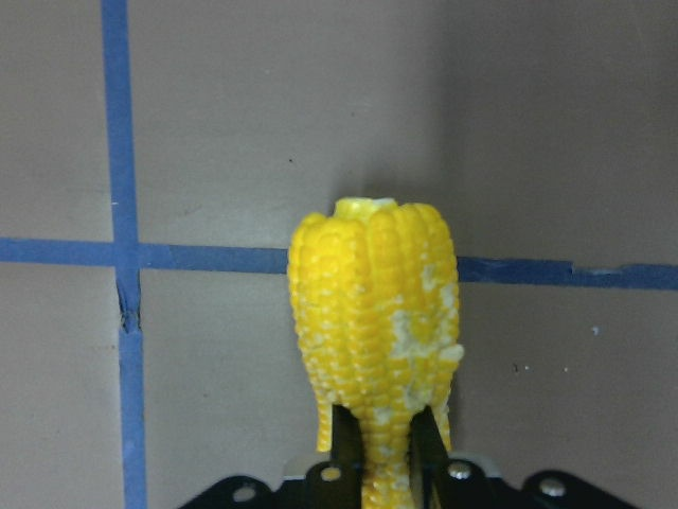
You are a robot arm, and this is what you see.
Find the distance between point (25, 139) and point (158, 399).
Options: 7.8 cm | 11.6 cm
11.6 cm
Camera distance of point (456, 296)?
Options: 10.1 cm | 14.8 cm | 21.5 cm
14.8 cm
How far into the scene is point (25, 139), counting from the camera?
Options: 41.5 cm | 19.0 cm
19.0 cm
What distance separates point (505, 86) from the camera?
Options: 36.4 cm | 18.0 cm | 73.5 cm
18.0 cm
Now find how far point (659, 191) is from point (456, 296).
Options: 20.7 cm | 4.8 cm | 10.0 cm
10.0 cm
